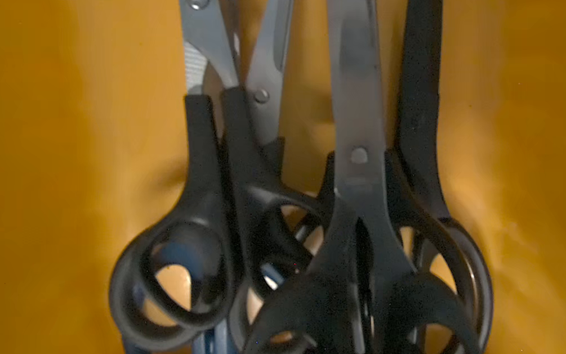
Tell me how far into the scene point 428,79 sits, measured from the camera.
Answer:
Estimated at 12.2 centimetres.
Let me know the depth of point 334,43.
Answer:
10.1 centimetres.
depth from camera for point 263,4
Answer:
12.5 centimetres, roughly.
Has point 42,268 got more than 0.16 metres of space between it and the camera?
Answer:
no
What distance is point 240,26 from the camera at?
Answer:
Roughly 12.3 centimetres from the viewpoint.
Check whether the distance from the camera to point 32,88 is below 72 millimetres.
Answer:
no
